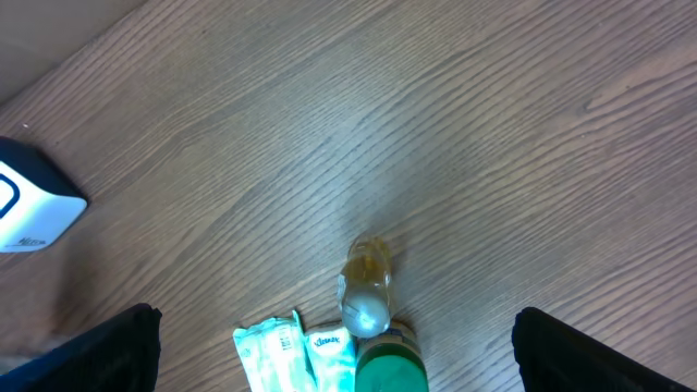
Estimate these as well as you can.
Input: Would you say pixel <43, 309> is behind the bottle located at <366, 285>, depth-wise, from the camera's view?
Options: No | Yes
Output: Yes
Input: Is pixel <144, 279> further back in the scene than pixel <561, 355>?
Options: Yes | No
Output: Yes
Input: depth of pixel <264, 239>
Options: 84.3 cm | 58.2 cm | 40.2 cm
Output: 40.2 cm
Input: Can you estimate how far the bottle located at <366, 285> is from pixel <548, 224>?
Options: 24.7 cm | 79.2 cm | 44.2 cm | 141.8 cm
Output: 24.7 cm
Input: Estimate, in the real 3D scene, the distance from pixel <561, 355> to pixel <144, 279>.
Options: 45.1 cm | 23.3 cm | 87.3 cm | 169.1 cm
Output: 45.1 cm
Input: Range to pixel <178, 124>?
Options: 82.1 cm | 10.1 cm | 40.8 cm | 20.3 cm
Output: 40.8 cm
Input: the depth at pixel <46, 319>?
Options: 43.0 cm | 92.7 cm
Output: 43.0 cm
